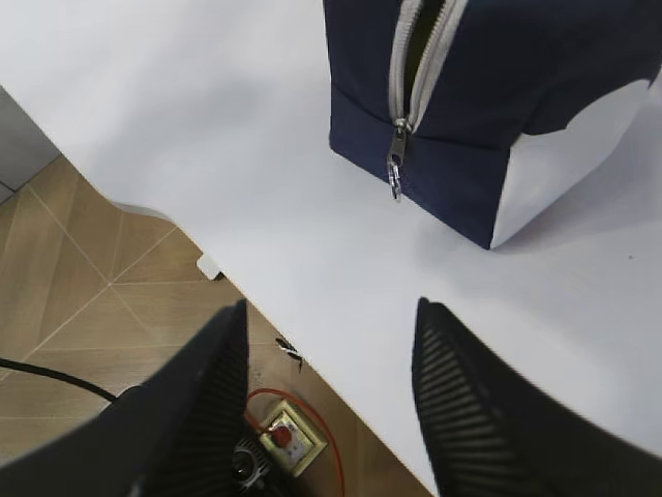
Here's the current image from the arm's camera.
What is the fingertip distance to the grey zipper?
13.4 cm.
